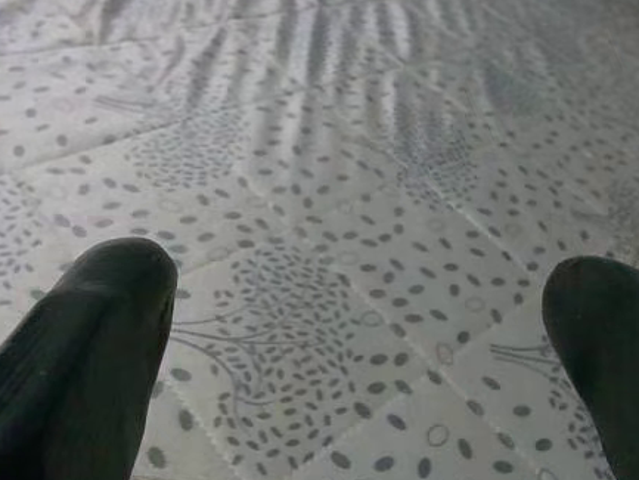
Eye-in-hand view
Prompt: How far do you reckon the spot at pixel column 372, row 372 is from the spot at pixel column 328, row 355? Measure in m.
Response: 0.022 m

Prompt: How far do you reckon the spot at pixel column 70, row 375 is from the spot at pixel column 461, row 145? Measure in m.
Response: 0.389 m

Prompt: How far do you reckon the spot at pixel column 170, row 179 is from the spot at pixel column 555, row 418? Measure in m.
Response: 0.232 m

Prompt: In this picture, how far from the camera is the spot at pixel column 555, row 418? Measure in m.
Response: 0.277 m

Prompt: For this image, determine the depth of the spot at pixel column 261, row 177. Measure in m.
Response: 0.347 m

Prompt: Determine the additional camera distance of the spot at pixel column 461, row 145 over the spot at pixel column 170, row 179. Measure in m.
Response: 0.093 m

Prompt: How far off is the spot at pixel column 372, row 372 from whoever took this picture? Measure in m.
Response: 0.272 m

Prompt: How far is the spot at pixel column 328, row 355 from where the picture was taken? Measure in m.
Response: 0.273 m

